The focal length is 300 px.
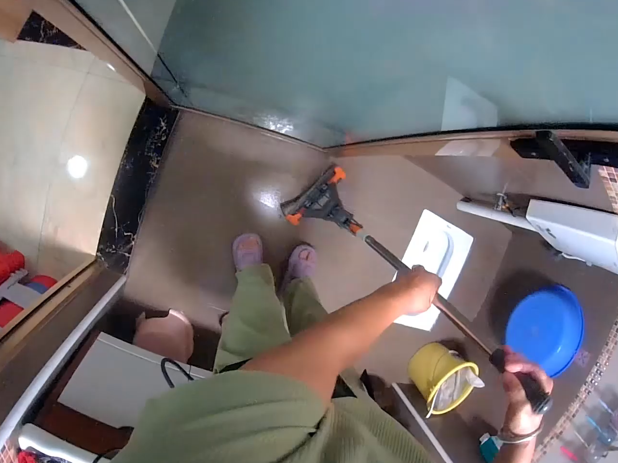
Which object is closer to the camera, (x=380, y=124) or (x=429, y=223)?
(x=380, y=124)

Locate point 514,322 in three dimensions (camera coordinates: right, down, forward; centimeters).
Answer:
(103.8, 44.6, 116.6)

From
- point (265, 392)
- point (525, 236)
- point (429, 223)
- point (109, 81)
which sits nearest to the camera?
point (265, 392)

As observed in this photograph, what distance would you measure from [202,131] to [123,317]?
0.834 meters

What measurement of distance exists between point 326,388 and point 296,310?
28.88 inches

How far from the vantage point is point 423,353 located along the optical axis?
1.564 meters

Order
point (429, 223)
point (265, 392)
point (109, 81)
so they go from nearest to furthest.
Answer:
point (265, 392) → point (109, 81) → point (429, 223)

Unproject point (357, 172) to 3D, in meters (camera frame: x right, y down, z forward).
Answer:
(0.200, -0.237, 1.180)

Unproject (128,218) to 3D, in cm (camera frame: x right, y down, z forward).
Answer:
(-70.9, -4.9, 101.7)

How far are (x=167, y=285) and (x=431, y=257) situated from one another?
52.20 inches

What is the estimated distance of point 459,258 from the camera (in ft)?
5.034

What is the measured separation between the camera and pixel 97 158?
36.65 inches

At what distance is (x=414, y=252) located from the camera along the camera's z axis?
57.65 inches

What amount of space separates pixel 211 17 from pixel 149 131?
554mm

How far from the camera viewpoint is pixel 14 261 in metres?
0.874

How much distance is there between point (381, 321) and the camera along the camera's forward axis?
0.365 metres

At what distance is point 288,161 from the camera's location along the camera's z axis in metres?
1.131

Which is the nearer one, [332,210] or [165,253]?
[332,210]

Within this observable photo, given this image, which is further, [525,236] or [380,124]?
[525,236]

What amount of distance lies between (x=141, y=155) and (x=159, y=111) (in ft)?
0.602

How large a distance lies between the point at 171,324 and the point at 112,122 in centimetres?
87.8

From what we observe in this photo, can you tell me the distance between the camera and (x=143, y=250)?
106.1 cm

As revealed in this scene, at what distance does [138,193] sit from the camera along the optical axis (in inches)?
39.74
